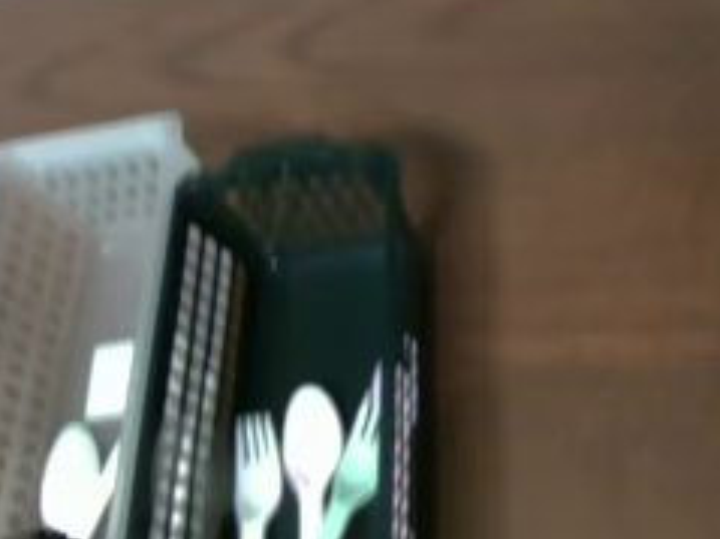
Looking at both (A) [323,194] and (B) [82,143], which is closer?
(A) [323,194]

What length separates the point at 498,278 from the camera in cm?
54.6

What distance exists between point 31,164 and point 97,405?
0.470 feet

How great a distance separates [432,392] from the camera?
1.745 ft

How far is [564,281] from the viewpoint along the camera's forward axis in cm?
53.0

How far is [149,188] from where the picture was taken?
1.986 ft

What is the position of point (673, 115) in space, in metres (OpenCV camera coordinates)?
(0.183, -0.090, 0.549)

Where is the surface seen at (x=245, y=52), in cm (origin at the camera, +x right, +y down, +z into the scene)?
(-7.4, -14.9, 69.7)

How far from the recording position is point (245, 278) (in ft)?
1.917

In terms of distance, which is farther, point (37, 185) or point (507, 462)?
point (37, 185)

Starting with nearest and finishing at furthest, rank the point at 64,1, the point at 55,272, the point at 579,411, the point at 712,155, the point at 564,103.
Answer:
the point at 579,411 < the point at 712,155 < the point at 564,103 < the point at 55,272 < the point at 64,1

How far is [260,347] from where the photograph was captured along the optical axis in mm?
577

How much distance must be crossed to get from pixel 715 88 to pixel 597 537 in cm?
26.7

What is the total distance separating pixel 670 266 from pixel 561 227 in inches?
2.65

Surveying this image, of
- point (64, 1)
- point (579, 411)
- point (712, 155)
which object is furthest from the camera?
point (64, 1)

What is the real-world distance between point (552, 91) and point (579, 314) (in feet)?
0.494

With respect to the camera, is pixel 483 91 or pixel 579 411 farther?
pixel 483 91

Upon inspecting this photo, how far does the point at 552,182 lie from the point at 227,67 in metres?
0.258

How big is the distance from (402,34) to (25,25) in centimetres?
31.2

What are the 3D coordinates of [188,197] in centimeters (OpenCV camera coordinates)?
(-8.7, -3.8, 54.0)

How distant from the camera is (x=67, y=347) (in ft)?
2.021

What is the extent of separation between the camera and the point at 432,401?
529 millimetres

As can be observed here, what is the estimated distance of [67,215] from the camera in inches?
24.82
